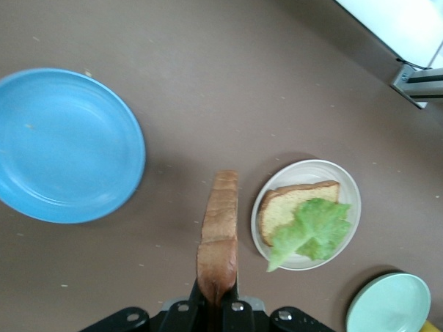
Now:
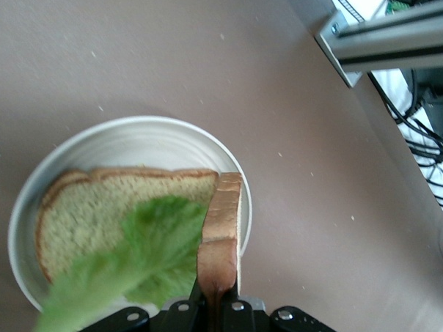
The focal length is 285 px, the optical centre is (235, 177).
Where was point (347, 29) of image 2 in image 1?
[413, 75]
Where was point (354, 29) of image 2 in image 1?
[419, 76]
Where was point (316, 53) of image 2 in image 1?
[393, 95]
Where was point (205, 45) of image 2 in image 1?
[324, 113]
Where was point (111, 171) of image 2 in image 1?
[288, 189]
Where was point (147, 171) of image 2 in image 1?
[303, 187]
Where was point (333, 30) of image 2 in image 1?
[403, 78]
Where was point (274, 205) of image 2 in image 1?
[374, 194]
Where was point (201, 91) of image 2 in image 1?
[324, 138]
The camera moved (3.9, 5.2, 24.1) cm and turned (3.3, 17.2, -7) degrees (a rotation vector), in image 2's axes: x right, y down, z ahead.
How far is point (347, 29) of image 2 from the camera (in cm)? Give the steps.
In image 1: (413, 75)
Lens distortion: small
Without the rotation = (413, 75) rotated by (-3.3, -17.2, 7) degrees = (317, 119)
Disparity in y = 119 - 29 = 90 px
Pixels from centre = 119 - 177 = -58 px
Depth = (focal length * move down - pixels from centre * move ahead) / disparity = (285 * 5.2 - (-58) * 24.1) / 90 = (1482 - (-1397.8)) / 90 = 2879.8 / 90 = 32.0 cm
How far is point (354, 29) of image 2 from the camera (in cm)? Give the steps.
In image 1: (419, 76)
Lens distortion: small
Without the rotation = (419, 76) rotated by (-3.3, -17.2, 7) degrees = (321, 121)
Disparity in y = 121 - 29 = 92 px
Pixels from centre = 121 - 177 = -56 px
Depth = (focal length * move down - pixels from centre * move ahead) / disparity = (285 * 5.2 - (-56) * 24.1) / 92 = (1482 - (-1349.6)) / 92 = 2831.6 / 92 = 30.8 cm
